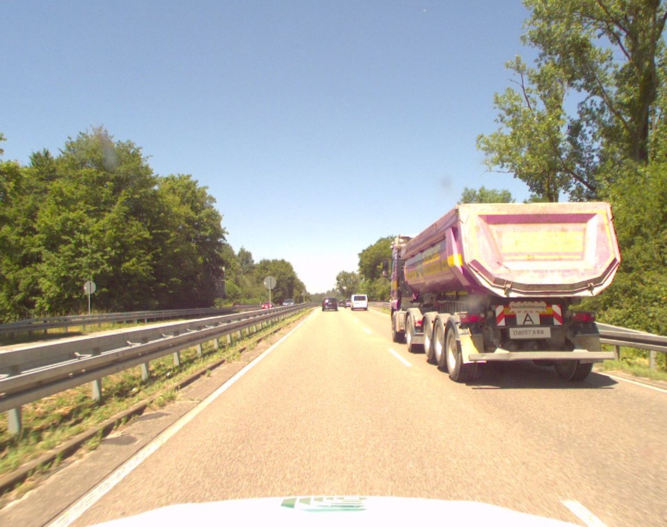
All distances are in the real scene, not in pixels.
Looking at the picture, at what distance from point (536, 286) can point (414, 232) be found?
7984 mm

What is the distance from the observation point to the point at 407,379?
994 cm

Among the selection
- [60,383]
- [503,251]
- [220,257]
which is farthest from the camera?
[220,257]

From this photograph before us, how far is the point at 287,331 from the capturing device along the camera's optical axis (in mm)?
25411

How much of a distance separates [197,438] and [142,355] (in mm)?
3442

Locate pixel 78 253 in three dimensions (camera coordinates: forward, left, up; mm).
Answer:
(38737, 18998, 685)

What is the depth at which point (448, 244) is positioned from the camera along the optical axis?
406 inches

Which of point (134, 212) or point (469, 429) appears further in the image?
point (134, 212)

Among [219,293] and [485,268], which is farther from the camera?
[219,293]

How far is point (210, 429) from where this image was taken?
612cm

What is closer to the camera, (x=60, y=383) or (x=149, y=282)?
(x=60, y=383)

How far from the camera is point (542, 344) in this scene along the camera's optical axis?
399 inches

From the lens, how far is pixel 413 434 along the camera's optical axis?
5.85 metres

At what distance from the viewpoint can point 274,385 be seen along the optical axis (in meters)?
9.22

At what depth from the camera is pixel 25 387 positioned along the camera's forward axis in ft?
17.3

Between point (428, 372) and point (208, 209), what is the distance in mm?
54872

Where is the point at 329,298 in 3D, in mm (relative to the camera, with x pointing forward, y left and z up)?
(63972, 673, -4235)

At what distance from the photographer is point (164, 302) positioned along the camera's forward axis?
46798mm

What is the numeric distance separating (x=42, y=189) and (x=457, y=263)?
35857mm

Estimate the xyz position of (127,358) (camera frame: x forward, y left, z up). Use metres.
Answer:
(7.98, 3.20, -1.45)

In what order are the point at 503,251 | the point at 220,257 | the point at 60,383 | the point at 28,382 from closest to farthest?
the point at 28,382, the point at 60,383, the point at 503,251, the point at 220,257

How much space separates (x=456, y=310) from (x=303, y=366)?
360 cm

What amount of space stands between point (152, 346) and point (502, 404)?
5.71 meters
